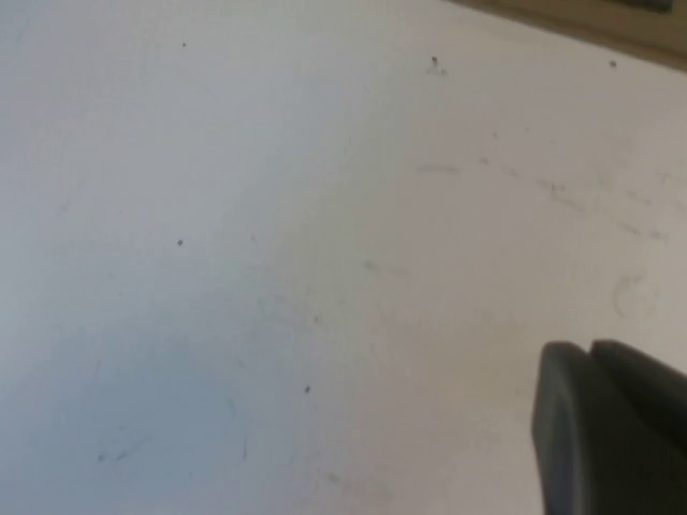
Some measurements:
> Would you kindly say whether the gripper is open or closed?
The gripper appears to be closed.
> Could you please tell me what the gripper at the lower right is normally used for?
Grasping and holding objects
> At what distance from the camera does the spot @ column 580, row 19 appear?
About 38.2 cm from the camera.
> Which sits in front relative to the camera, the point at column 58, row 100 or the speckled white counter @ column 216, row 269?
the speckled white counter @ column 216, row 269
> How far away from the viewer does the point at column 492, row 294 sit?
The point at column 492, row 294 sits about 33.9 cm away.
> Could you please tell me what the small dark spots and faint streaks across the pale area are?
Specks and scuff marks
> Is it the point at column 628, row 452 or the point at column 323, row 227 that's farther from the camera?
My answer is the point at column 323, row 227.
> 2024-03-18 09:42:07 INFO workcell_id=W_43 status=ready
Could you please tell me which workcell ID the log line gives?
The log line gives the workcell ID as W_43.
